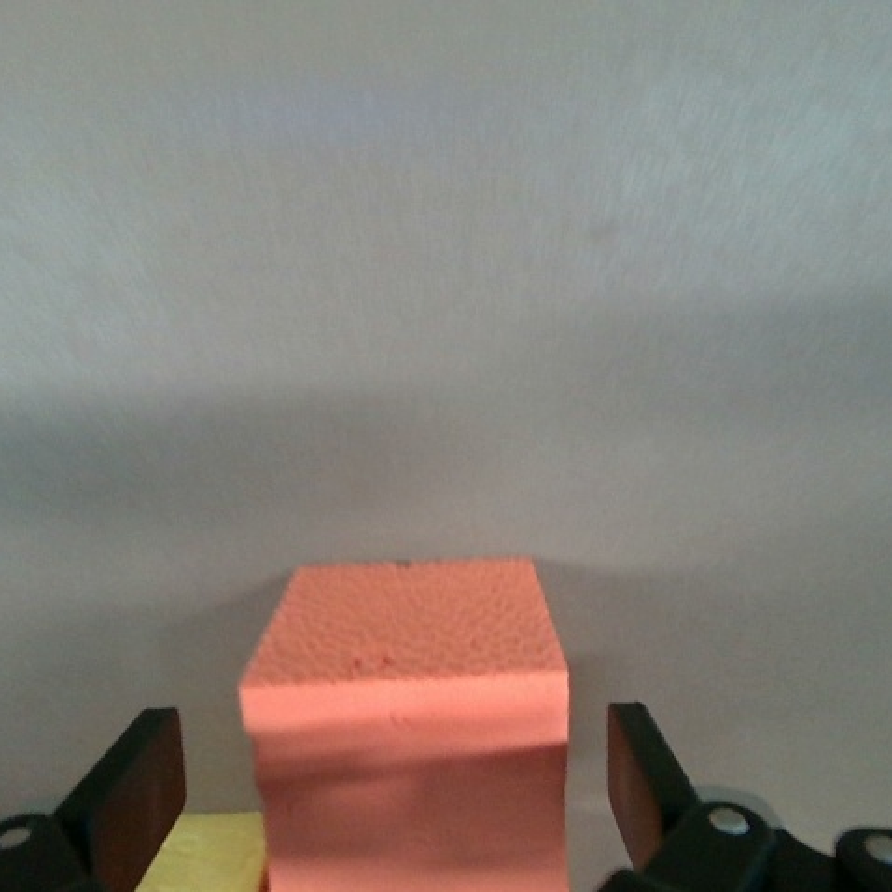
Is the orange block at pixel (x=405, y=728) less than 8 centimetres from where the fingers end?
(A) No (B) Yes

(B)

